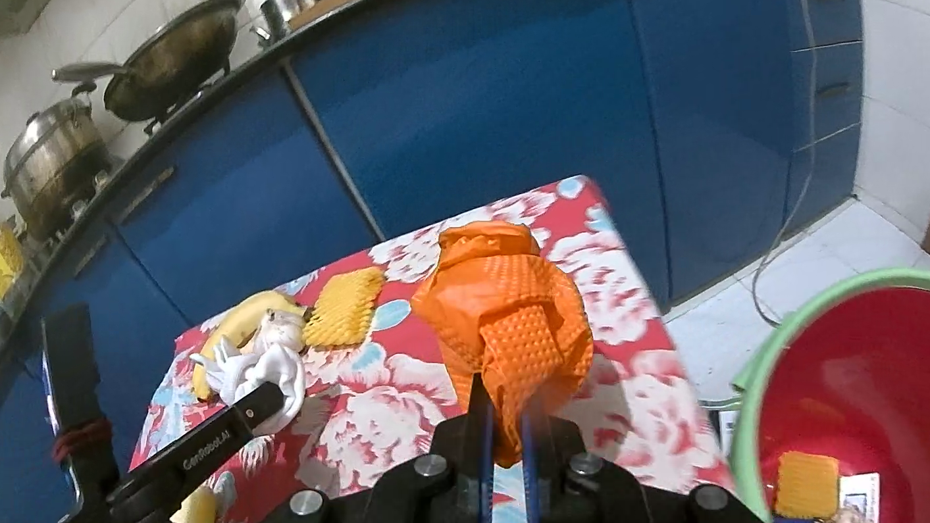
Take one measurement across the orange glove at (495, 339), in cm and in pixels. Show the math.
Physical size ≈ 5.0 cm
Edges: (445, 364), (580, 297)
Size in pixels = √((580 - 445)² + (364 - 297)²) = 151 px
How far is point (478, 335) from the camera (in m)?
0.12
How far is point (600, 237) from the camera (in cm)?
30.0
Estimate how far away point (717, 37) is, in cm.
51.8
